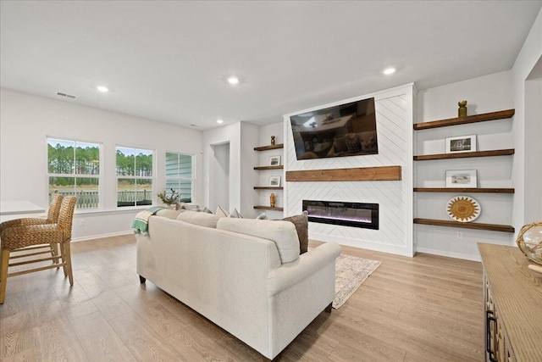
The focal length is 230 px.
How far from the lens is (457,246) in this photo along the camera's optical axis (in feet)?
11.6

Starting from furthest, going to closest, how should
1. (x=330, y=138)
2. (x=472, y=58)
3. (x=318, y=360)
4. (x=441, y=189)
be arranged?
(x=330, y=138)
(x=441, y=189)
(x=472, y=58)
(x=318, y=360)

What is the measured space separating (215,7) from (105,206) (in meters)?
4.61

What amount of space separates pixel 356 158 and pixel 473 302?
2597 millimetres

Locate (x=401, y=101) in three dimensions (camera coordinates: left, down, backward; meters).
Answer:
(-2.08, -1.27, -3.68)

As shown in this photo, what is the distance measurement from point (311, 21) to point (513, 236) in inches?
147

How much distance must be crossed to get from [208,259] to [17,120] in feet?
15.3

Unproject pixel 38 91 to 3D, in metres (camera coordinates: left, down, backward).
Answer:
(3.89, -1.50, -3.87)

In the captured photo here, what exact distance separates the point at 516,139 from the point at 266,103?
3699mm

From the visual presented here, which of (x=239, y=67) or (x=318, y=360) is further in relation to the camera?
(x=239, y=67)

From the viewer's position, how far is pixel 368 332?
177 cm

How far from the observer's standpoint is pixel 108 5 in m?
2.01

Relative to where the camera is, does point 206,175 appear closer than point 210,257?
No

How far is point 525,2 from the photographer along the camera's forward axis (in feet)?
6.44

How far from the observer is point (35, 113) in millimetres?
4062

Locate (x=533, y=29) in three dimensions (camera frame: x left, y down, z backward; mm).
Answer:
(-2524, -1455, -2221)

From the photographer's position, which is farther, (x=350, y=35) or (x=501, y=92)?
(x=501, y=92)

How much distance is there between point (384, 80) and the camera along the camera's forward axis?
3.46 metres

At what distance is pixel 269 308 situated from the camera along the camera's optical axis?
138cm

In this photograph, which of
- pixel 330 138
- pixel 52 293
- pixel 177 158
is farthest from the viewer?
pixel 177 158

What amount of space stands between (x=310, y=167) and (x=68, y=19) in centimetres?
399

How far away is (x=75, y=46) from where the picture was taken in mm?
2594

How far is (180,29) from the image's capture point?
7.61 ft
